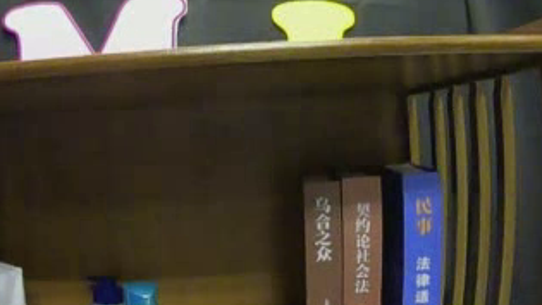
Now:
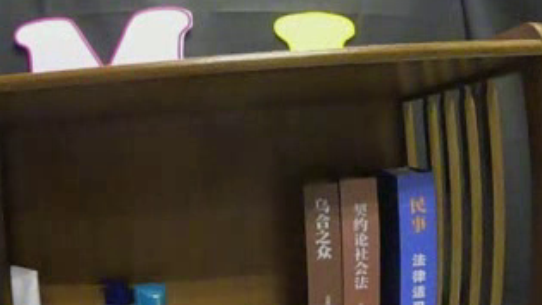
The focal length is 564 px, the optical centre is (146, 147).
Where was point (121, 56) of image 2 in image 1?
[112, 43]
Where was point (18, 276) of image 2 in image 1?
[1, 272]
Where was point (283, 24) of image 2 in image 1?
[281, 13]
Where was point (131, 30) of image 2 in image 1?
[123, 16]
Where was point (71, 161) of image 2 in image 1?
[59, 152]
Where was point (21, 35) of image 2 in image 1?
[10, 20]
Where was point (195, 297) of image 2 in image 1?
[186, 295]
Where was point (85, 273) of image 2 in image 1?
[72, 269]
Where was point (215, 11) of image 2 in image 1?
out of view
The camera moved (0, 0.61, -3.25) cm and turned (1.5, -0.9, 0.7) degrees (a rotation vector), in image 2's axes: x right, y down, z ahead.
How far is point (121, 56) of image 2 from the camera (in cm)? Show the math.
In image 1: (112, 43)
Lens distortion: too large to triangulate
Depth ≈ 105.9 cm
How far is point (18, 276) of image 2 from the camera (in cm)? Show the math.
In image 1: (1, 272)
Lens distortion: too large to triangulate
Depth ≈ 64.8 cm
